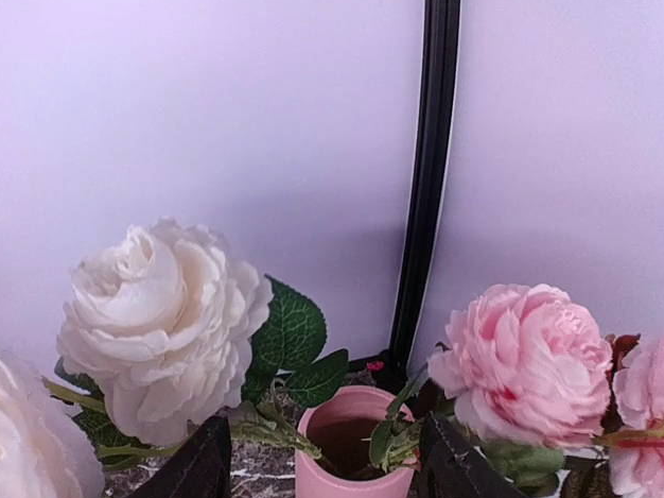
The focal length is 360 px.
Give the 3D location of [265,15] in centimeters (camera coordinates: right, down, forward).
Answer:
(-6.5, -23.3, 30.8)

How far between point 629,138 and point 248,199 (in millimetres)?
382

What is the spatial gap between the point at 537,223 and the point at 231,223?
33.6 cm

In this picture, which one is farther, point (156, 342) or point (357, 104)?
point (357, 104)

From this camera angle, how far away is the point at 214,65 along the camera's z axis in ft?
1.062

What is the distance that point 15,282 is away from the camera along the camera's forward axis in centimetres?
38.1

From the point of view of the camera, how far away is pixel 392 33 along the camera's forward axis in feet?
1.144

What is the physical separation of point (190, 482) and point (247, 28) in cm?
37.2

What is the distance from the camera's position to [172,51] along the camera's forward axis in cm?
30.3

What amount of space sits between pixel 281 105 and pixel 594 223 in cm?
31.9

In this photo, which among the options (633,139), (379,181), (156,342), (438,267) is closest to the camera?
(156,342)

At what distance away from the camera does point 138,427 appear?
8.4 cm

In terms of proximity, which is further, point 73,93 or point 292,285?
point 292,285

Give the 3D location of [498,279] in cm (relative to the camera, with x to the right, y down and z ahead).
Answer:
(17.7, 3.3, 35.9)

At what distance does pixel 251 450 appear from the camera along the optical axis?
474 mm

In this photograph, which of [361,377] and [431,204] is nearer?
[431,204]

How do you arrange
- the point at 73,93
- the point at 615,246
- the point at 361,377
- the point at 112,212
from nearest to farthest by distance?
the point at 615,246
the point at 73,93
the point at 112,212
the point at 361,377

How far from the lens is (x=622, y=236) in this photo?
0.652 feet

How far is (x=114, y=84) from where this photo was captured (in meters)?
0.301

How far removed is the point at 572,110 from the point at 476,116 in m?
0.133

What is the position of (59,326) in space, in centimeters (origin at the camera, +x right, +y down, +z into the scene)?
(-41.5, 11.8, 43.9)

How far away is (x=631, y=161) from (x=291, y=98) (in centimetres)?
32.3

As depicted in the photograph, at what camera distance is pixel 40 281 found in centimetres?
39.4
